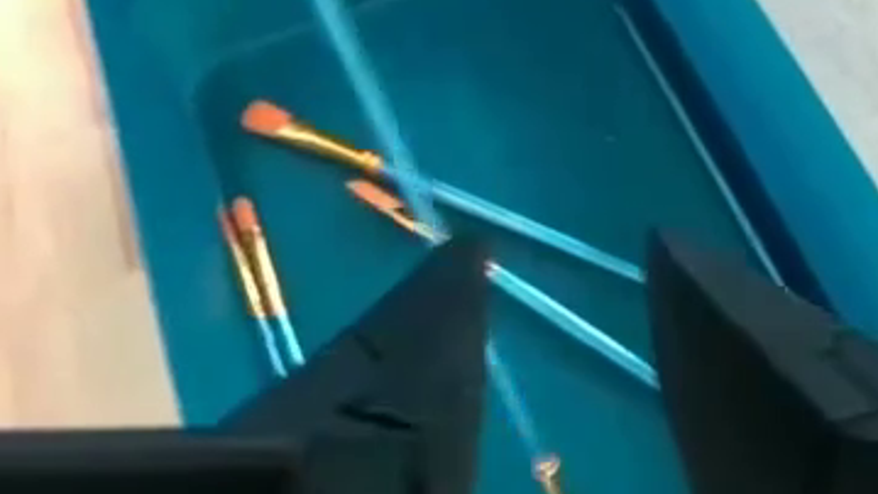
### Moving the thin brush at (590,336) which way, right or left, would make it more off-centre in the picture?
right

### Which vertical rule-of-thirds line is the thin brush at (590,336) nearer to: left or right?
right

